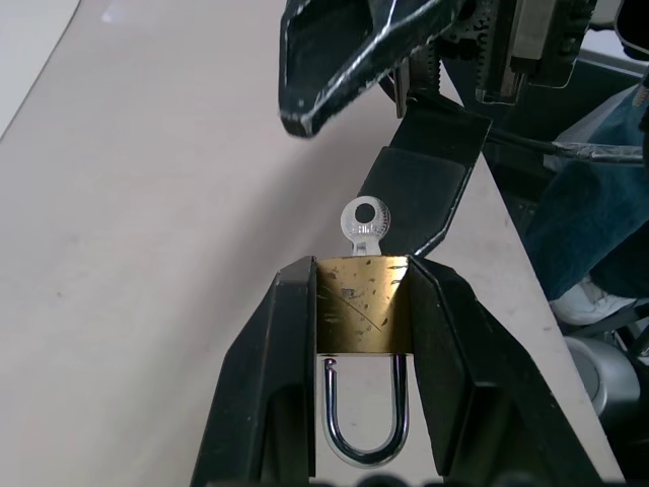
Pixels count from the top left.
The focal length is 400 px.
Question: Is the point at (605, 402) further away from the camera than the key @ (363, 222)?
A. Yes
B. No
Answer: A

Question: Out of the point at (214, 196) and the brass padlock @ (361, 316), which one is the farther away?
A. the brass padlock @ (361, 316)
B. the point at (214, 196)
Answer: B

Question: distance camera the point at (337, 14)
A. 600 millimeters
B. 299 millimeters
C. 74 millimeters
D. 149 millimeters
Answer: C

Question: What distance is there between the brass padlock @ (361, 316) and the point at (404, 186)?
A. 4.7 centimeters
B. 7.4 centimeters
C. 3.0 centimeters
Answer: A

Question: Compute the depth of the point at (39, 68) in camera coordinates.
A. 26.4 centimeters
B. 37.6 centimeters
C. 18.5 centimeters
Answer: B

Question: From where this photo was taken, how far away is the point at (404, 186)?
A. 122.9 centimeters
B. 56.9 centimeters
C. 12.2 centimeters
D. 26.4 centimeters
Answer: C

